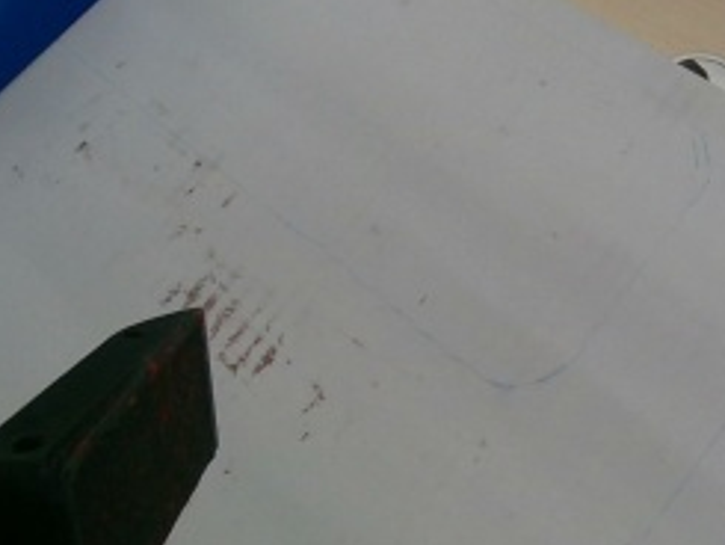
The range from the camera to the white sheet at (436, 244) is 37 cm.
The z-distance from the camera to the spot at (569, 42) is 40 cm.
The front-to-back separation from the spot at (380, 487) back to the spot at (214, 152) is 9 cm.
From the viewpoint of this photo, the spot at (504, 78) is 40 cm away.
The spot at (616, 416) lies at roughly 32 cm from the camera.
The 3D distance between the white sheet at (436, 244) and the spot at (569, 42) comes to 16 cm.
Between the spot at (380, 487) and the spot at (25, 383), the distance is 22 cm.
